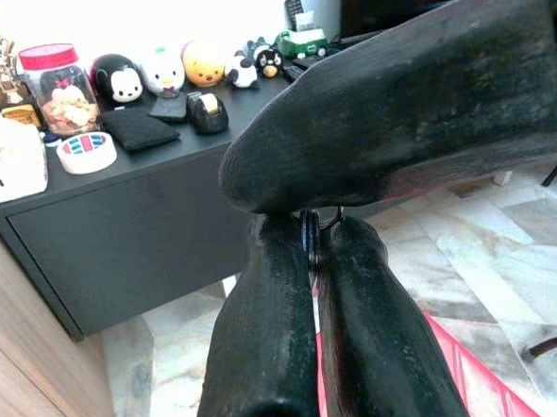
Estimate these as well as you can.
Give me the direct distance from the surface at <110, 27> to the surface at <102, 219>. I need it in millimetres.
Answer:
509 mm
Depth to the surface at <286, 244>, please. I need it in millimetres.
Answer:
75 mm
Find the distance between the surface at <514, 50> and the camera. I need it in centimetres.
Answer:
7.1 cm
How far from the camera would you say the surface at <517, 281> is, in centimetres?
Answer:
111.5 cm
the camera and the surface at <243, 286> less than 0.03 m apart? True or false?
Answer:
false
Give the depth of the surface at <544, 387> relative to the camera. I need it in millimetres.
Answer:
870 mm
